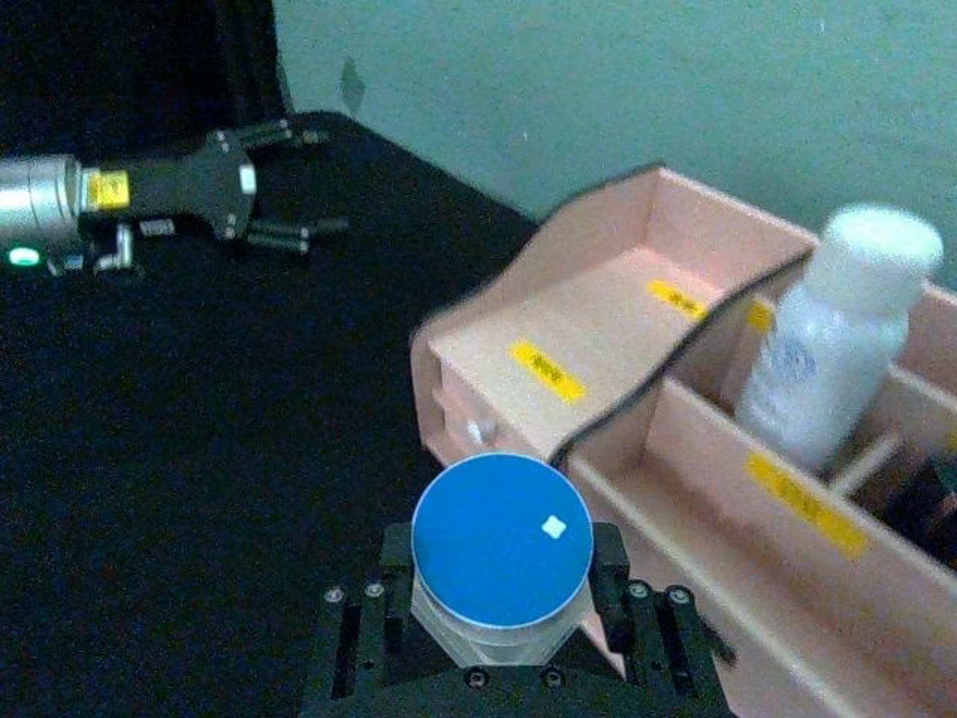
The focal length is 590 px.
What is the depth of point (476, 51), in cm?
56.0
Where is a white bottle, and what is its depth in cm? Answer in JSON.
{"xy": [832, 344], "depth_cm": 21.0}
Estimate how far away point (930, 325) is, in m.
0.268
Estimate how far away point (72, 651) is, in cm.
28.2
